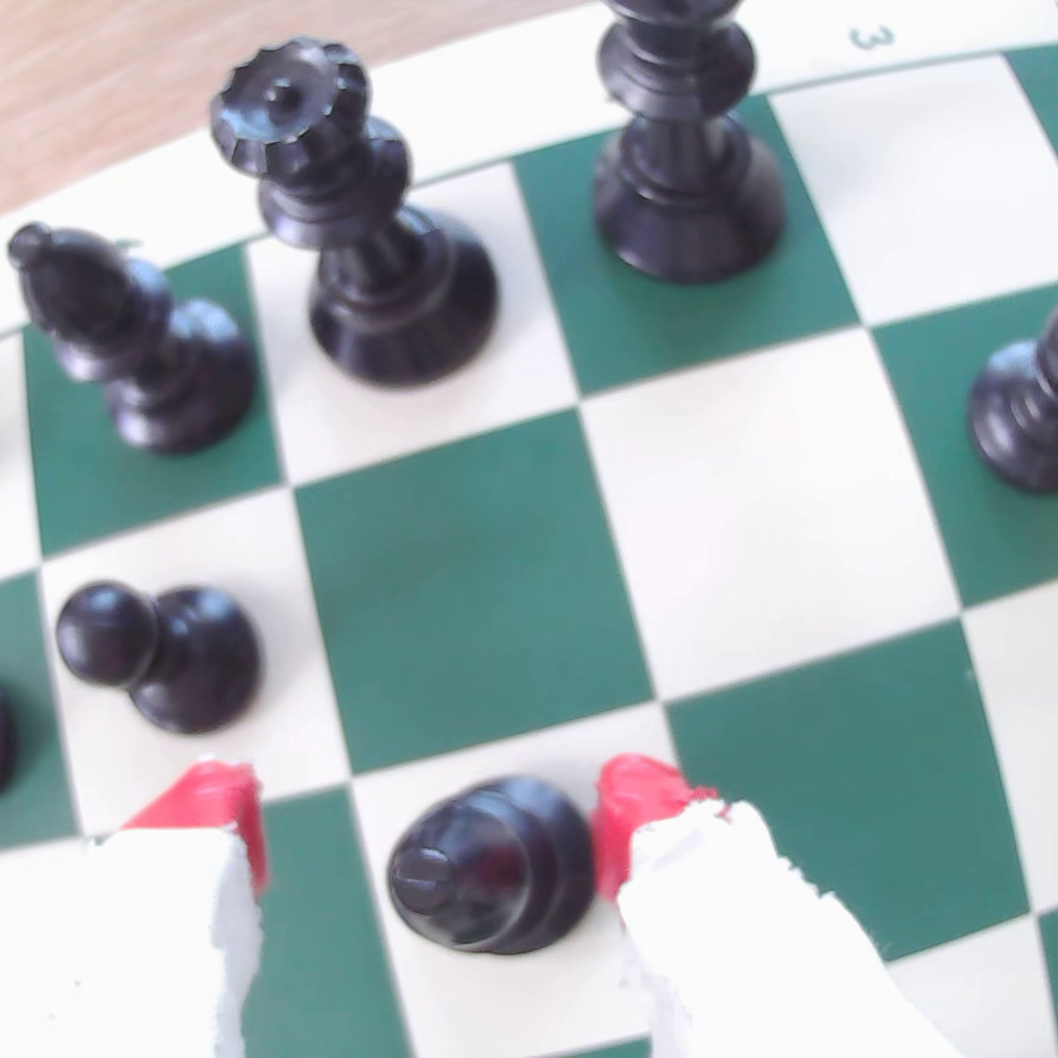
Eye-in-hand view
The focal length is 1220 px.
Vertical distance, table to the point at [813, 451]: 0.0 inches.
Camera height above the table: 5.5 inches.
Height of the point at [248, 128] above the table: 2.1 inches.
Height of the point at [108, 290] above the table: 1.3 inches.
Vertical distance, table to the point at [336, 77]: 2.1 inches.
